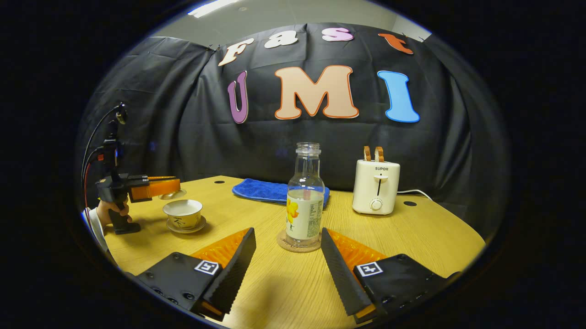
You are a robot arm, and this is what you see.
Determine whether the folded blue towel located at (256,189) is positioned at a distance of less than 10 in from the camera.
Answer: nope
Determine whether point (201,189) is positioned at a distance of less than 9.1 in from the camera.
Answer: nope
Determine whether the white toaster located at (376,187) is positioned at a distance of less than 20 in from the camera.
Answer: yep
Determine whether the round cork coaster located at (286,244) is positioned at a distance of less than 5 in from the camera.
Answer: nope
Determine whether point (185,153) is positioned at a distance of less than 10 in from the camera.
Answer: nope
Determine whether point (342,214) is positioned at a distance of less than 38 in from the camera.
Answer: yep
